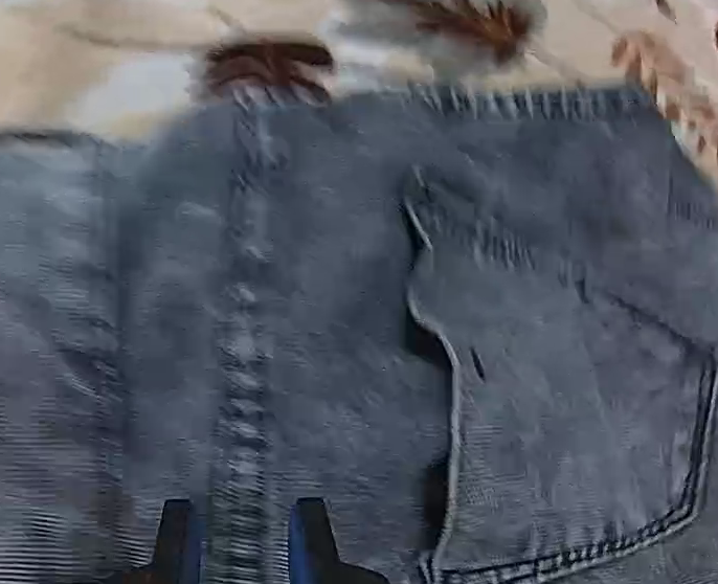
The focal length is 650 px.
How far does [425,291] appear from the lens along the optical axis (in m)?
0.180

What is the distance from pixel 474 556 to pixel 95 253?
126 mm

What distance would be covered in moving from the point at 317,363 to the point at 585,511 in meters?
0.090

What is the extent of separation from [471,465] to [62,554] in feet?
0.355

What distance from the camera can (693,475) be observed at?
19.2 centimetres

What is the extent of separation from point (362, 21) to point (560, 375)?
0.213m

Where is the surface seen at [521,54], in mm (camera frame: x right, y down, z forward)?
(96, -134, 341)

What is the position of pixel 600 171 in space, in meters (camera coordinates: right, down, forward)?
(0.098, -0.049, 0.244)

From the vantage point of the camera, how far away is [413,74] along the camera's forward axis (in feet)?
0.967

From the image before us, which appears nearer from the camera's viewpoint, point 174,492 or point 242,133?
point 174,492

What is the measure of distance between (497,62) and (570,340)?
0.188 metres

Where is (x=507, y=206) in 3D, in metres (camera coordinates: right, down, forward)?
(0.051, -0.029, 0.216)

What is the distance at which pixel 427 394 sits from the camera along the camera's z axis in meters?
0.170

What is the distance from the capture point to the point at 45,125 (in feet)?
0.714

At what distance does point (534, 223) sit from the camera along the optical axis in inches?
8.67

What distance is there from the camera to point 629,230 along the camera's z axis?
0.238 metres

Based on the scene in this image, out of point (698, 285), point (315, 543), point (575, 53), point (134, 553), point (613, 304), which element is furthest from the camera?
point (575, 53)

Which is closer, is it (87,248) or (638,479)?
(87,248)

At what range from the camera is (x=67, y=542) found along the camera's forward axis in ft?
0.452

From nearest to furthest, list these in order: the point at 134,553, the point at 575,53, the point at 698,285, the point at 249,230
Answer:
the point at 134,553 → the point at 249,230 → the point at 698,285 → the point at 575,53

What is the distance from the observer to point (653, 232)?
0.798ft

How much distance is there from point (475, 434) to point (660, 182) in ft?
0.524

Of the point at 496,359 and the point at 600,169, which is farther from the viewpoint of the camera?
the point at 600,169
